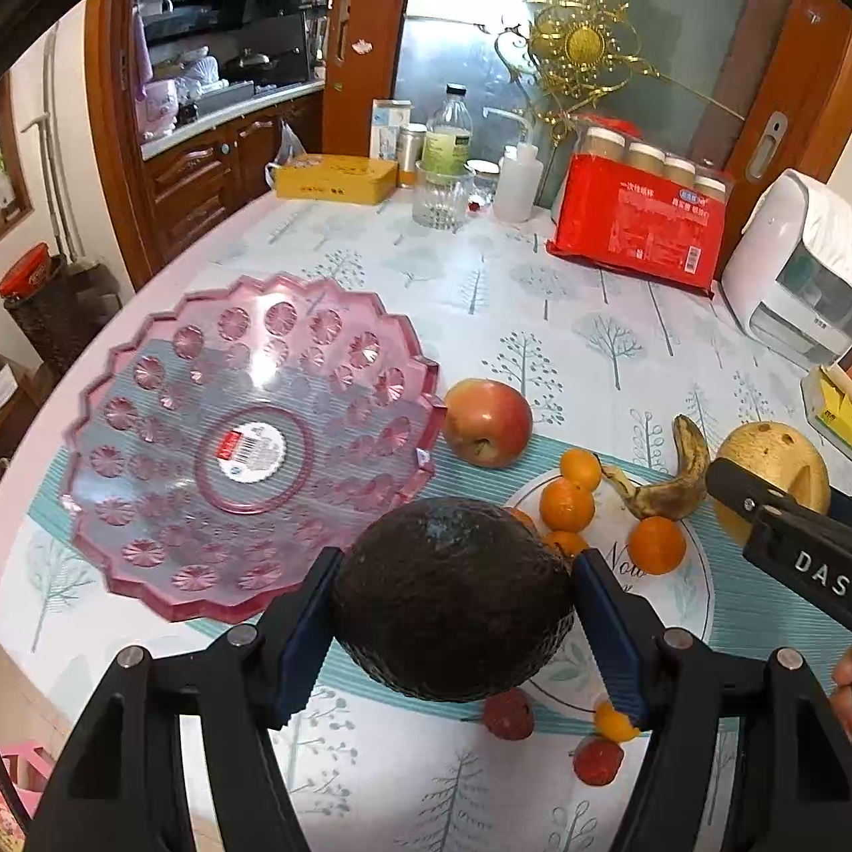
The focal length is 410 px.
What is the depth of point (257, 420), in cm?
30.2
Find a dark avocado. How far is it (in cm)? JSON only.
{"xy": [451, 602], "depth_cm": 8.8}
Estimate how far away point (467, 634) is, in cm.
8.6
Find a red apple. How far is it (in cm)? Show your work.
Location: (489, 418)
Opposite edges: (484, 467), (491, 380)
Apparent span = √((491 - 484)² + (467 - 380)²) = 87 px
True span ≈ 6.2 cm
Depth = focal length · true span / apparent span = 410 · 6.2 / 87 = 29.2 cm
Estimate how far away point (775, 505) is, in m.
0.115
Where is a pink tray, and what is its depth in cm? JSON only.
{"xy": [262, 418], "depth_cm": 30.5}
